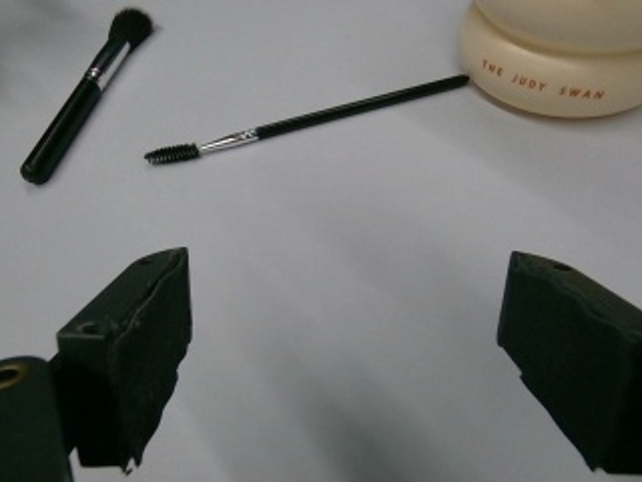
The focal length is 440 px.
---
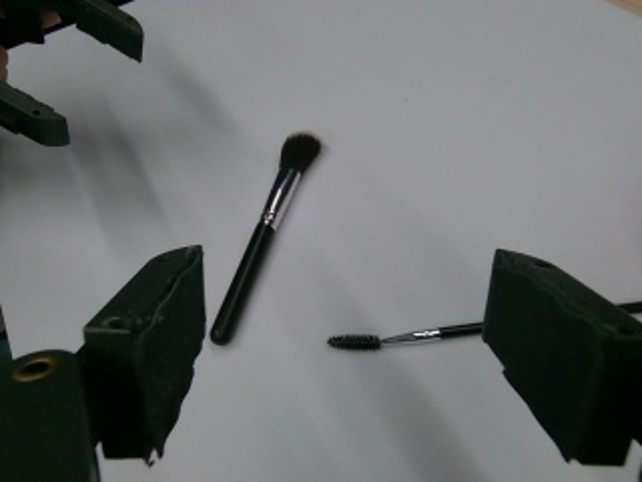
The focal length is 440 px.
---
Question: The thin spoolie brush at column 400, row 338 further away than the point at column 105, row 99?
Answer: No

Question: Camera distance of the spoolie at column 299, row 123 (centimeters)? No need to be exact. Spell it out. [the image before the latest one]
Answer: Twenty-two centimetres

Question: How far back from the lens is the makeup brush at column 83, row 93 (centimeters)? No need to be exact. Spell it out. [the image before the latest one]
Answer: Twenty-five centimetres

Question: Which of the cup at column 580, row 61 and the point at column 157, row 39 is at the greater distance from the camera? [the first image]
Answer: The point at column 157, row 39

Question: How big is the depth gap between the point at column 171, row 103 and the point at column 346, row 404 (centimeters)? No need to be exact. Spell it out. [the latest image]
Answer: Thirteen centimetres

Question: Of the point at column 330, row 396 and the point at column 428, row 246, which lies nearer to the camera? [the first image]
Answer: The point at column 330, row 396

